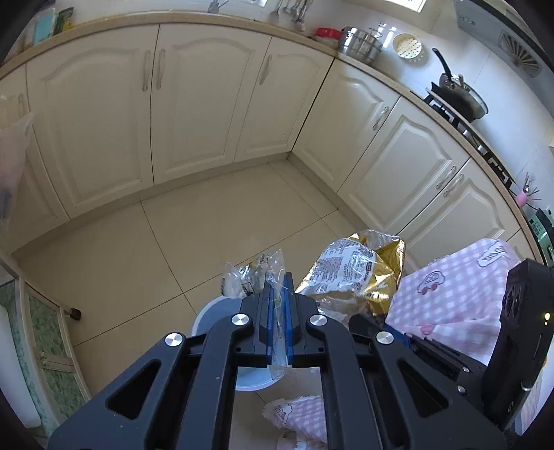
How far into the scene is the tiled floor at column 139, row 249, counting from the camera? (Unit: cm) 70.6
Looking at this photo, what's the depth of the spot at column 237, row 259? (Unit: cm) 83.9
